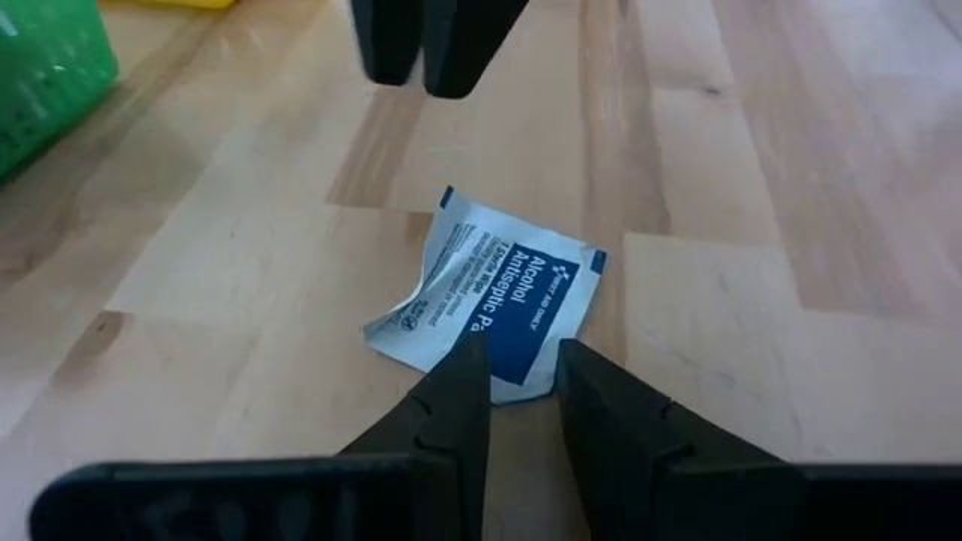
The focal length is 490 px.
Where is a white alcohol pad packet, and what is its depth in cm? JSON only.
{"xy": [508, 272], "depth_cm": 11.0}
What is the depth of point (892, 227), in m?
0.12
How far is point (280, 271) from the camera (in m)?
0.11
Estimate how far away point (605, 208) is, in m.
0.12
